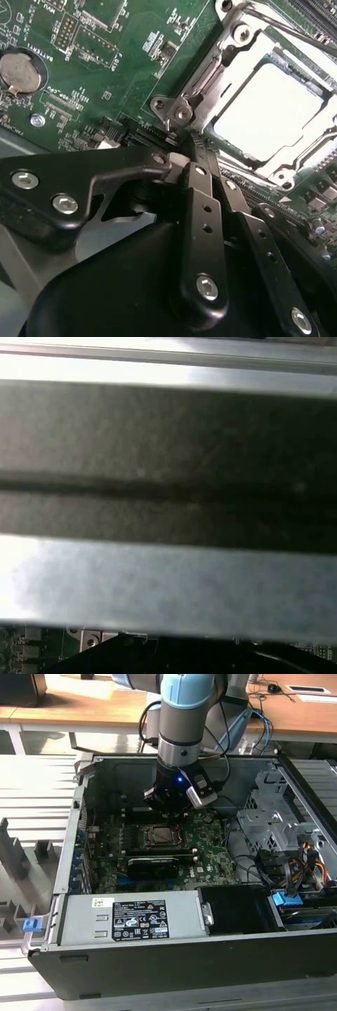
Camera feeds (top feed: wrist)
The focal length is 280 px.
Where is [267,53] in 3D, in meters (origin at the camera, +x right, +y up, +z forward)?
(0.045, 0.052, 0.124)

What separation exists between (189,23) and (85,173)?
85 millimetres

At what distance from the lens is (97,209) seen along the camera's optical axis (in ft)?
0.308

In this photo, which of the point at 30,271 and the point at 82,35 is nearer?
the point at 30,271

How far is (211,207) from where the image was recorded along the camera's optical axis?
94mm

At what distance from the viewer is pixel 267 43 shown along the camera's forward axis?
4.77 inches

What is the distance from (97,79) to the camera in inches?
5.62

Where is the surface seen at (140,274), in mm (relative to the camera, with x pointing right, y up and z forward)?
(-7, -25, 67)

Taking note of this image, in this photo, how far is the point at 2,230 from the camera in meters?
0.069

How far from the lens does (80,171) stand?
0.276 ft

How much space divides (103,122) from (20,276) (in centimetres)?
10.1

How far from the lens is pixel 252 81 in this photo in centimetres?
13.0

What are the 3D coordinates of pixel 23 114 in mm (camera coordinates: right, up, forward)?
(-81, 30, 157)

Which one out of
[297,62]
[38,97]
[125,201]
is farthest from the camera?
[38,97]

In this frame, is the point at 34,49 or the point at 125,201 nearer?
the point at 125,201

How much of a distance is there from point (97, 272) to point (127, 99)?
104 millimetres

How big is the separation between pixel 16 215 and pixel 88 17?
0.100 m

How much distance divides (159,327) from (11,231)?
4.2cm

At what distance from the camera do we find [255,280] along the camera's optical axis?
75 millimetres

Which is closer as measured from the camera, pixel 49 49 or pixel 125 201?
pixel 125 201

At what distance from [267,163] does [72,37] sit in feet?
0.393

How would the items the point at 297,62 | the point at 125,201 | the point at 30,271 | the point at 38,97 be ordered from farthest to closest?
the point at 38,97
the point at 297,62
the point at 125,201
the point at 30,271

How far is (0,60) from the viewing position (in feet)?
0.442
